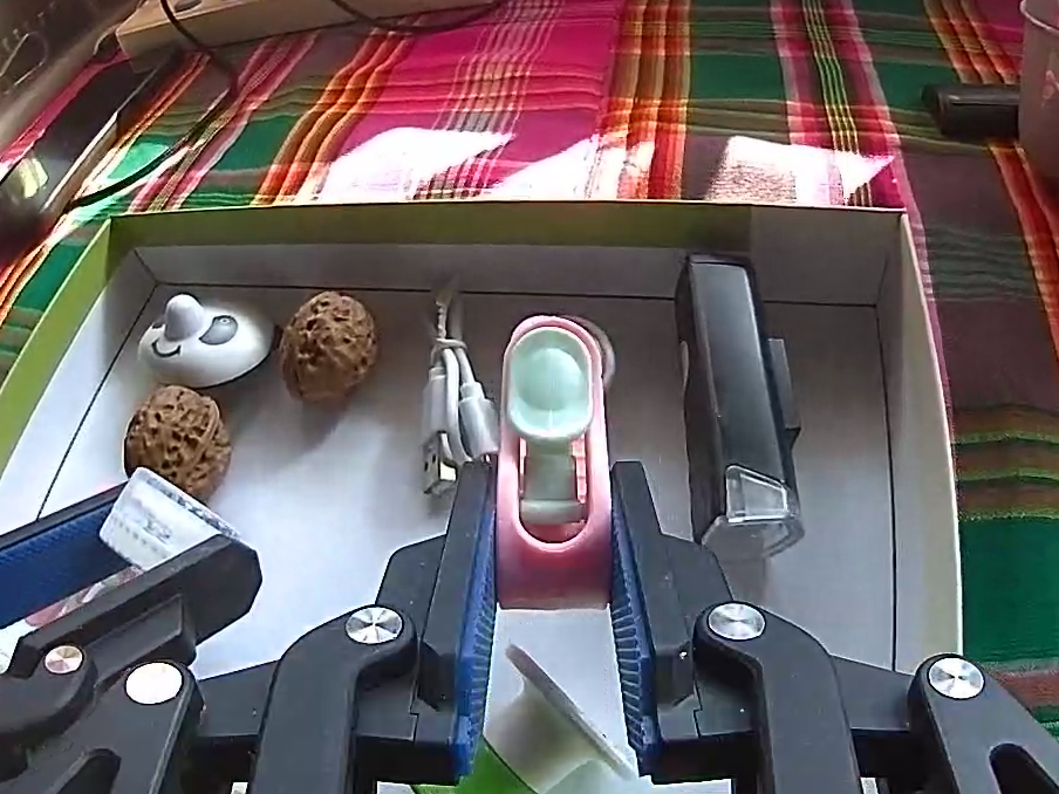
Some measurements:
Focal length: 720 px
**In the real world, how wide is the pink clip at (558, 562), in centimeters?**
1.8

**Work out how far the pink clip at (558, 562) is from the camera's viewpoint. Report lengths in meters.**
0.105

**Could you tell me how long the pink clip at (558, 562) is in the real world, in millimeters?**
50

